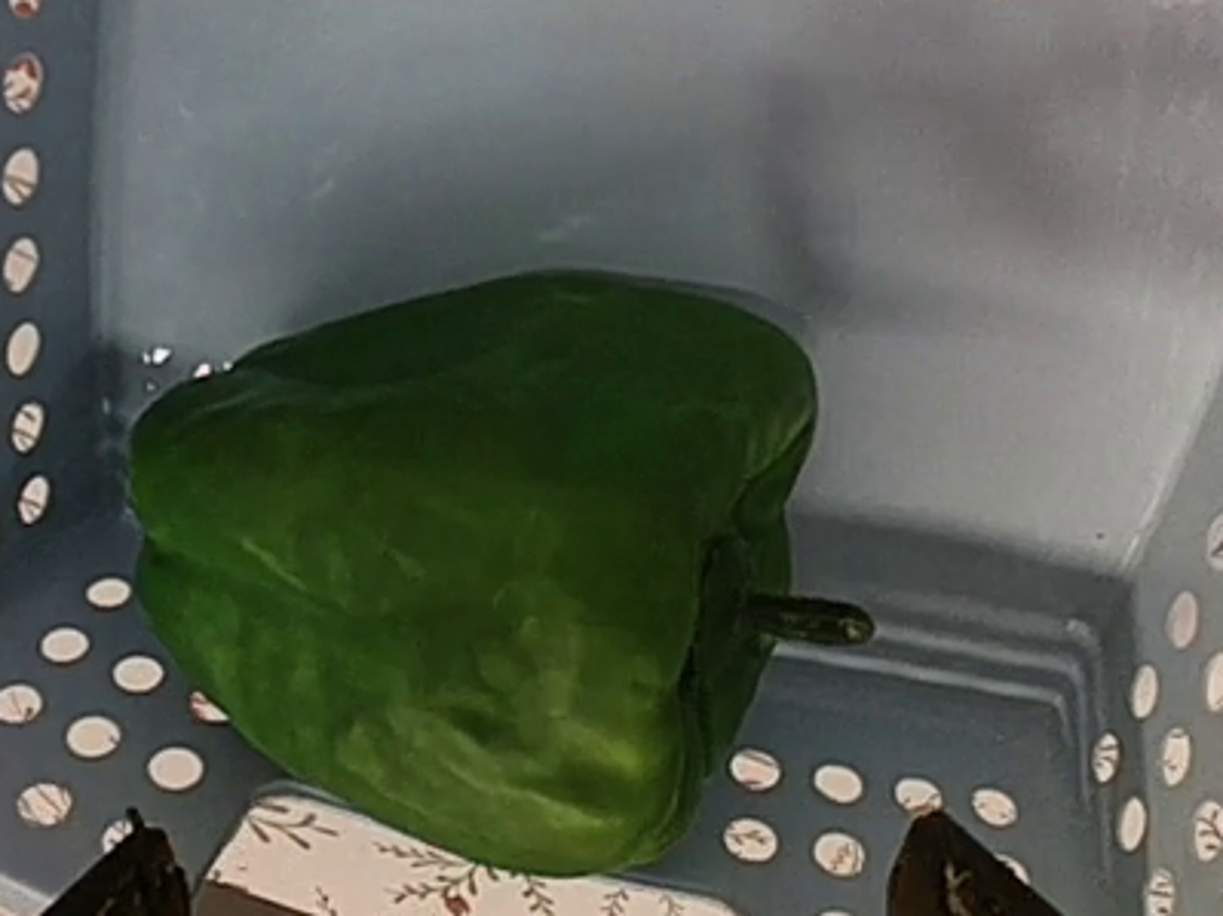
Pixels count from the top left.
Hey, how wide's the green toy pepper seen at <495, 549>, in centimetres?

Roughly 8.9 centimetres

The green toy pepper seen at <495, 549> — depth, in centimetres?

Roughly 11.3 centimetres

